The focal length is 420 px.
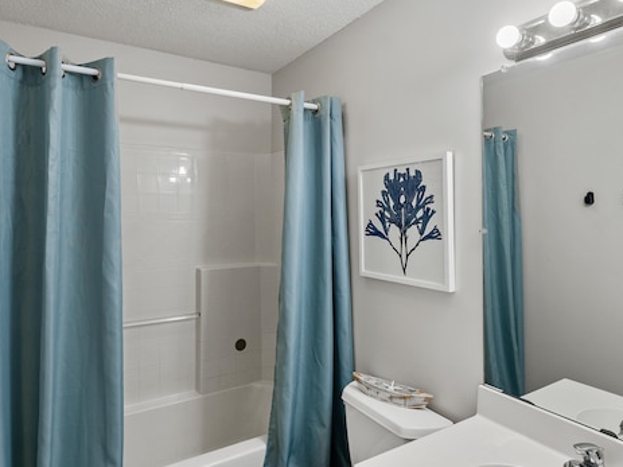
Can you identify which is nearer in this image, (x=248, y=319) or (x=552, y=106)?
(x=552, y=106)

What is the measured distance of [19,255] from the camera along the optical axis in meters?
1.49

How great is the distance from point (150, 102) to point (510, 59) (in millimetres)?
1846

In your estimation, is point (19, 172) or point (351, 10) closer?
point (19, 172)

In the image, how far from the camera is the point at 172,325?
2.40m

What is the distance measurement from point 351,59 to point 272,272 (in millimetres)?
1361

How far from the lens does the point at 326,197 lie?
1897 millimetres

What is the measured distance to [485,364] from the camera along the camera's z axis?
4.53 ft

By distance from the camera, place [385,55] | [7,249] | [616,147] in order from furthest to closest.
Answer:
1. [385,55]
2. [7,249]
3. [616,147]

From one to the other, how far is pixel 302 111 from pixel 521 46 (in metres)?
0.94

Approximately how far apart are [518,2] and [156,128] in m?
1.86

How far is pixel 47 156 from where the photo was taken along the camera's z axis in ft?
4.72

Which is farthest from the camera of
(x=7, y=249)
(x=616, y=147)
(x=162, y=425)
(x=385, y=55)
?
(x=162, y=425)

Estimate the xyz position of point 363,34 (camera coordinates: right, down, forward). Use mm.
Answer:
(238, -902, 1836)

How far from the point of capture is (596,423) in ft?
3.56

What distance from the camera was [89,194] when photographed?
62.4 inches

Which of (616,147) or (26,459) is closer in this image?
(616,147)

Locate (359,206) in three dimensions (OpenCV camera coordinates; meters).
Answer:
(0.22, -0.12, 1.86)

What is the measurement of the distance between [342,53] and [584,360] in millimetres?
1602

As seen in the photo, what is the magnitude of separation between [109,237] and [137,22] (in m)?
1.09

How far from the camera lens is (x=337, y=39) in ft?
6.62

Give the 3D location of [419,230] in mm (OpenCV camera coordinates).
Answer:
(410, -12, 1571)

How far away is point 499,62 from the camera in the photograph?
1.29 metres
